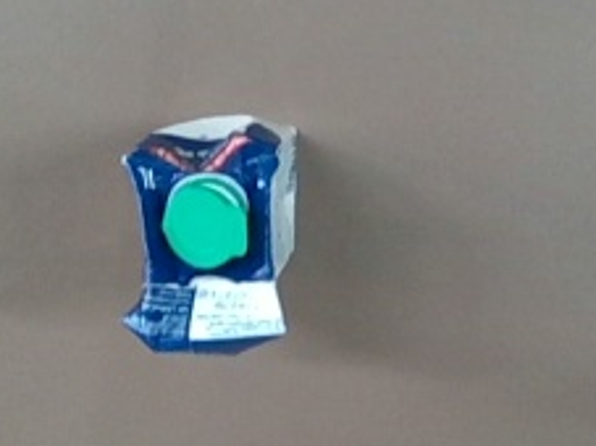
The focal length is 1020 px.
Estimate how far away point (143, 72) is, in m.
0.562
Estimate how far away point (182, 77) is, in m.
0.563
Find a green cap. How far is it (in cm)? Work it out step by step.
Pixel: (206, 221)
Opposite edges: (206, 174), (206, 268)
Size in the image = 268 − 174 = 94 px
Real size ≈ 3.5 cm
Depth = focal length × real size / size in the image = 1020 × 3.5 / 94 = 38.0 cm
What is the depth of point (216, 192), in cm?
36.9
